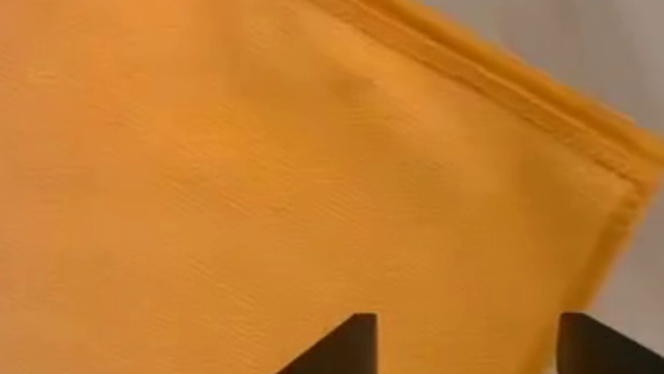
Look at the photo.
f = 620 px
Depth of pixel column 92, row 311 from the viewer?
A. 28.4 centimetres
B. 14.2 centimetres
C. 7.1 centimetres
B.
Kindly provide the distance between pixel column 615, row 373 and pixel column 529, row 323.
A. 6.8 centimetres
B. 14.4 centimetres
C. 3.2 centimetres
A.
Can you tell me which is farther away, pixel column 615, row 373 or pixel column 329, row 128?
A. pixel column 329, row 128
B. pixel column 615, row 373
A.
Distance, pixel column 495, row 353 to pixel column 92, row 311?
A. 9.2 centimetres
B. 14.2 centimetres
A.
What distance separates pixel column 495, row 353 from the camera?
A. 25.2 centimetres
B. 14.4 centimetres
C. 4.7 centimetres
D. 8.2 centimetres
B.
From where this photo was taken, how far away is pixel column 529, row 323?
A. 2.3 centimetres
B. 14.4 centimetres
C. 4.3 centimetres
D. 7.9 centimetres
B.
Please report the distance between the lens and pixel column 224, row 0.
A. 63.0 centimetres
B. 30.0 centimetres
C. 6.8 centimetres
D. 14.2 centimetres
D.
